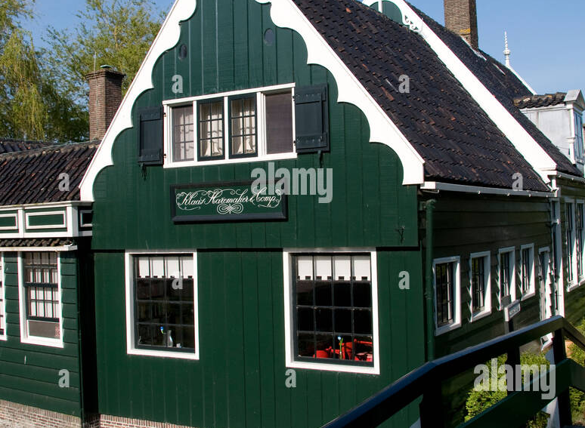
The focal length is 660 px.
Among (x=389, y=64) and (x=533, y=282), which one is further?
(x=533, y=282)

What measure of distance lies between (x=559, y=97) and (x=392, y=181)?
9986 mm

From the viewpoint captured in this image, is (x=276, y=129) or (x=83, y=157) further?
(x=83, y=157)

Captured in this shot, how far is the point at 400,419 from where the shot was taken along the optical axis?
9669 mm

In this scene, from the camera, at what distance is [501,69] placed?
21603mm

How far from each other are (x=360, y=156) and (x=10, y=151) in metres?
12.8

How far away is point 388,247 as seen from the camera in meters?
9.67

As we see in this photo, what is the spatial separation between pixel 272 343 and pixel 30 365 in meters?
5.93

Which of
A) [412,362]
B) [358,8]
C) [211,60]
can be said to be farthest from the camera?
[358,8]

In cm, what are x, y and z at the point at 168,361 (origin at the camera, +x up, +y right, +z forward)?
(-263, -219, 1171)

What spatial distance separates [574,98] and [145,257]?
12.0 m

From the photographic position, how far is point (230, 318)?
36.1 ft

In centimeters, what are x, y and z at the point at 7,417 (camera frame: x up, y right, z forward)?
(-439, -614, 1417)

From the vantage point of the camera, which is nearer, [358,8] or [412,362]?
[412,362]

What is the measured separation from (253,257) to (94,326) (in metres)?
4.09

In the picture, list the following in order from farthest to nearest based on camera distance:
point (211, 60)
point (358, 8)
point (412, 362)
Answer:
point (358, 8) > point (211, 60) > point (412, 362)

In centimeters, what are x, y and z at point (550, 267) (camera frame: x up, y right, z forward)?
(-132, 634, 1622)

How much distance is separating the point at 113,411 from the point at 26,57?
1700cm

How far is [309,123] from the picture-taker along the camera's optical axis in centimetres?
1026

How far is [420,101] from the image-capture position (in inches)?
479

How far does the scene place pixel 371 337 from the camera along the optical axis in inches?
387

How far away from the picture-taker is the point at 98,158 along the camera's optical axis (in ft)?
41.9

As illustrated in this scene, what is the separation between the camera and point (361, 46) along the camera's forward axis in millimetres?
11929
